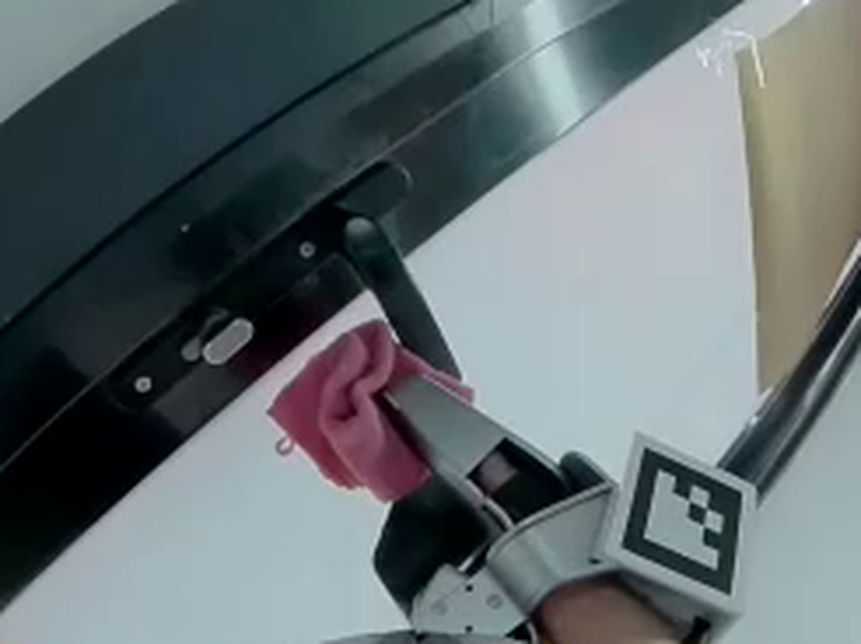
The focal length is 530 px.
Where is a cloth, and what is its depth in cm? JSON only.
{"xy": [344, 407], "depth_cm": 28.4}
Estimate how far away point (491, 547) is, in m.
0.218
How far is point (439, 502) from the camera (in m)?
0.248
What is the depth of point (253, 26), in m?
0.209
